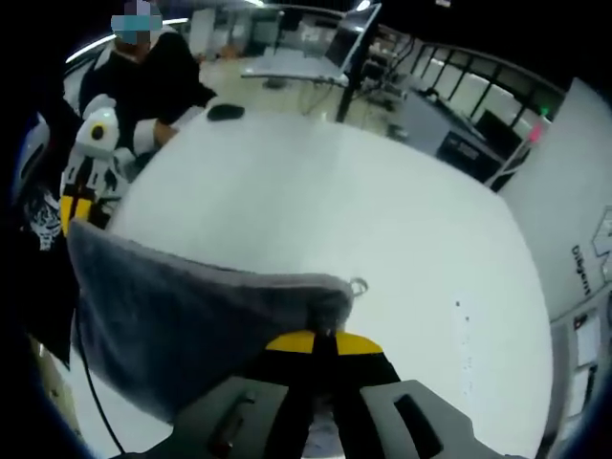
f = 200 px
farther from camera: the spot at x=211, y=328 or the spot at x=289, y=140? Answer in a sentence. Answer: The more distant is the spot at x=289, y=140.
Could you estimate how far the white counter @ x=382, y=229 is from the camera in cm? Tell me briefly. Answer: Approximately 30.6 cm.
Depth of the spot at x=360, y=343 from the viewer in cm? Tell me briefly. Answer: Close to 9.0 cm.
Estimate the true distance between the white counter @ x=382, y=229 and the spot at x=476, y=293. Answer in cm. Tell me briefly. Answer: Looks like 22.6 cm.
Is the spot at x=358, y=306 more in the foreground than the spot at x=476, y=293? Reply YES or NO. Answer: YES
